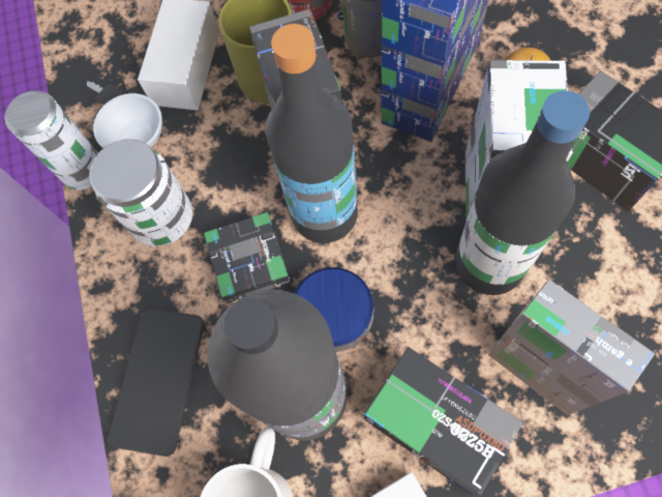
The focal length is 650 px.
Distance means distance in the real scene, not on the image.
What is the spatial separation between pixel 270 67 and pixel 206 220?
0.687 ft

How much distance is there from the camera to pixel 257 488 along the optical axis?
0.64 metres

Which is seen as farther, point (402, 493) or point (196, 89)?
point (196, 89)

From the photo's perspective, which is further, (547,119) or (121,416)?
(121,416)

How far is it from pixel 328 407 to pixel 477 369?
20.6cm

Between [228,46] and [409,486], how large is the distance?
1.623ft

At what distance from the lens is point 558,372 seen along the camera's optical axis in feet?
1.84

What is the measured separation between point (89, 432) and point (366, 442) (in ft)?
2.78

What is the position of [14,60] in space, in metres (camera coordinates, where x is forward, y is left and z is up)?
(1.891, 0.922, 0.548)

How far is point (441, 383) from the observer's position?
1.974 feet

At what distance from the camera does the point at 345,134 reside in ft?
1.81

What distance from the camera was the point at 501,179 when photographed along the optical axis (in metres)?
0.51

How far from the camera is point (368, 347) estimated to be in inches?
26.84

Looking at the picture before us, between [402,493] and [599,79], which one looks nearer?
[402,493]

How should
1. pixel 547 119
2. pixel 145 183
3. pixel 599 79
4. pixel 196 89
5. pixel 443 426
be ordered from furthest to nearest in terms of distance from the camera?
pixel 196 89
pixel 599 79
pixel 145 183
pixel 443 426
pixel 547 119

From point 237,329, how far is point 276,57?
7.92 inches

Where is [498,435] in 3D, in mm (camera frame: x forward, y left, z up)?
(583, -150, -168)

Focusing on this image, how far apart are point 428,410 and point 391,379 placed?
4.4cm

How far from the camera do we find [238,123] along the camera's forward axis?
788 mm

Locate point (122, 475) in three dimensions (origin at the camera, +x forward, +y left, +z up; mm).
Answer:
(653, 210, -229)

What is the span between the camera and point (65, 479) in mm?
1136

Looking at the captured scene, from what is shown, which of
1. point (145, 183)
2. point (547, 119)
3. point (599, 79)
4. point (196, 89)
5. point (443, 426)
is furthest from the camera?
point (196, 89)

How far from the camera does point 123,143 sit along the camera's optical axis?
25.50 inches
